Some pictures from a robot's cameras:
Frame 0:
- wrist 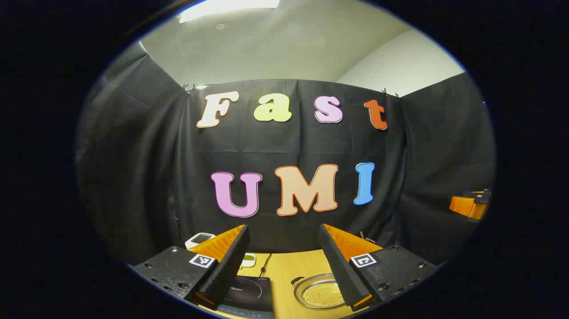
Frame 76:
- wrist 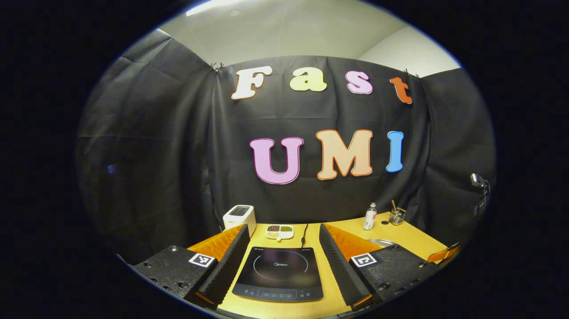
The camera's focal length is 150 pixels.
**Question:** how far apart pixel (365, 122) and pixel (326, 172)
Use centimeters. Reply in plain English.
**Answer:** The estimated distance from pixel (326, 172) to pixel (365, 122) is 41.5 centimetres.

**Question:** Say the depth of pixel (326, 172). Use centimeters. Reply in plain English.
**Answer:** The camera is separated from pixel (326, 172) by 75.4 centimetres.

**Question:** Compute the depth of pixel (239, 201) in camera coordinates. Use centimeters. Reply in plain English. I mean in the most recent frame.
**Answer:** The photo places pixel (239, 201) at a depth of 85.8 centimetres.

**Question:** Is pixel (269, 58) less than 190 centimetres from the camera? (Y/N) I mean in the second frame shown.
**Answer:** Y

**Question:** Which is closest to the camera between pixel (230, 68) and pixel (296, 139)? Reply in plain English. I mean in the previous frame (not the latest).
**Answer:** Comparing how far pixel (230, 68) and pixel (296, 139) are from the camera, the nearer is pixel (296, 139).

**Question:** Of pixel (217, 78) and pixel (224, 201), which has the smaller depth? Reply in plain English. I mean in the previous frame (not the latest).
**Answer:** Looking at pixel (217, 78) and pixel (224, 201), what sits nearer the lens is pixel (224, 201).

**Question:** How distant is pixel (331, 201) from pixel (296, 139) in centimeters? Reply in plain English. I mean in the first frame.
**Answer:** Going straight from pixel (296, 139) to pixel (331, 201) covers 44.5 centimetres.

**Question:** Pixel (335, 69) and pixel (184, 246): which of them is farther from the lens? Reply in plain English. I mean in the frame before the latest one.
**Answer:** Between pixel (335, 69) and pixel (184, 246), the one lying at greater depth is pixel (335, 69).

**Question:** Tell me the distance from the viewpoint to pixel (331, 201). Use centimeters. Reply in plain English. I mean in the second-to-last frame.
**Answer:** The distance from the camera to pixel (331, 201) comes out to 72.3 centimetres.

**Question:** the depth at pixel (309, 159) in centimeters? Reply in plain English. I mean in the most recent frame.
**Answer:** The distance from the camera to pixel (309, 159) comes out to 76.9 centimetres.

